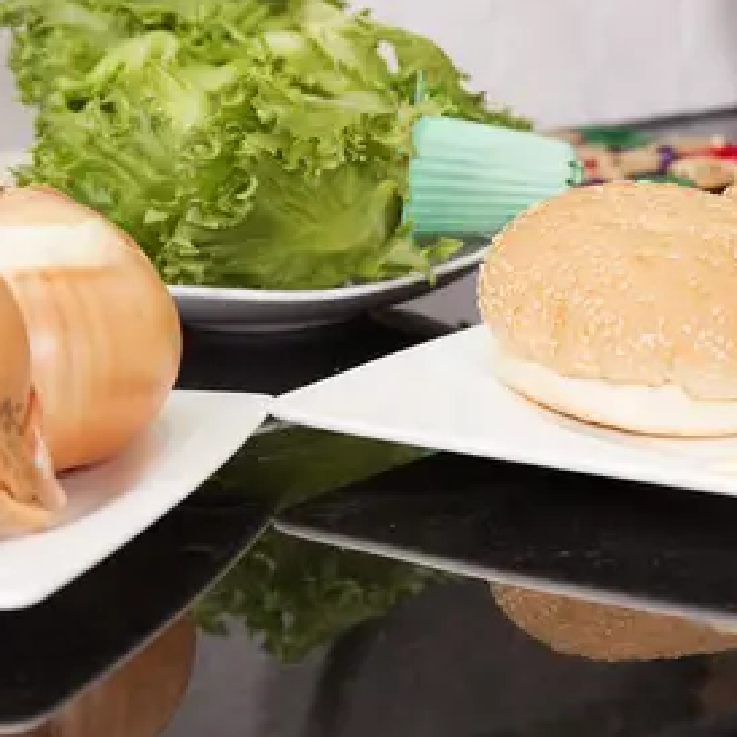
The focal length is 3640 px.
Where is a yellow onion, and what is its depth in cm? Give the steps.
Location: (76, 313)
Edges: (6, 186), (141, 431)
Apparent size = √((141 − 6)² + (431 − 186)²) = 280 px
Actual size ≈ 7.0 cm
Depth = focal length × actual size / apparent size = 3640 × 7.0 / 280 = 91.0 cm
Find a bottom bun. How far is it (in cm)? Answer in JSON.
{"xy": [679, 404], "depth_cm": 94.2}
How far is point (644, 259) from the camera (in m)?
0.96
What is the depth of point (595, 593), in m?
0.88
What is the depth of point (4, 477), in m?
0.86
